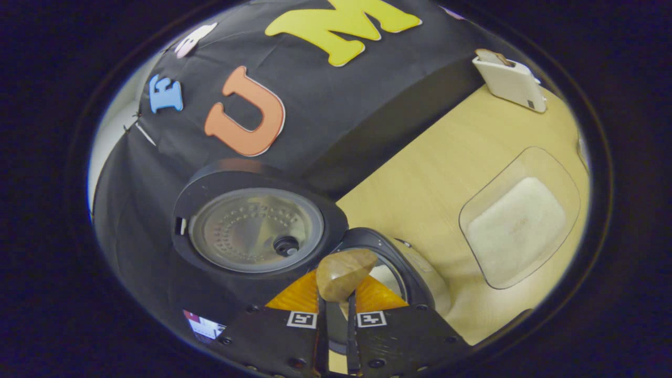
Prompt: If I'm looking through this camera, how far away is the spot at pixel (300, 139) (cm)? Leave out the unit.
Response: 53.9

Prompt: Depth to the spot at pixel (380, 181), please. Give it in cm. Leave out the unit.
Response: 55.1

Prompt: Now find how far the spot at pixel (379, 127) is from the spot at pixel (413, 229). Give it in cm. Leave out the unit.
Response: 37.0

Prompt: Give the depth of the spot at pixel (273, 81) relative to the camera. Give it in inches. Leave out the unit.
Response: 14.2

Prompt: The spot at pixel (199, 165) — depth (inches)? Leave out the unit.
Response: 23.5

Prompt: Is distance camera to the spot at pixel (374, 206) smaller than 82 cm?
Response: yes

